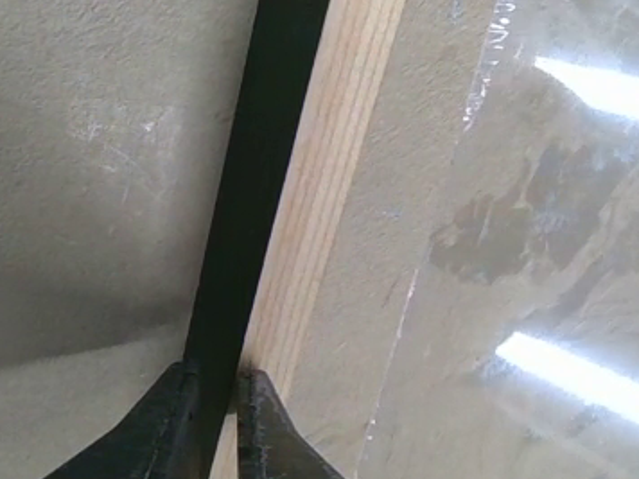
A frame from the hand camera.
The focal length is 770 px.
### Checking: how far is the surface at <616, 400> from my camera right now?
Approx. 11.2in.

### How far off is the surface at <465, 318> from the surface at <616, 400>?
Approx. 4.2in.

### I want to know how far the surface at <465, 318> is from the camera.
Approx. 8.3in.

### From this vantage point, how far off is the surface at <419, 58>?
Approx. 6.2in.

### Now determine: the surface at <381, 4> or the surface at <523, 325>, which is farther from the camera?
The surface at <523, 325>.

### Which is nearer in depth, the surface at <449, 128> or the surface at <568, 210>?
The surface at <449, 128>.

### What's the as-the-crow-flies distance from the surface at <523, 325> to the surface at <449, 128>?
Approx. 3.2in.

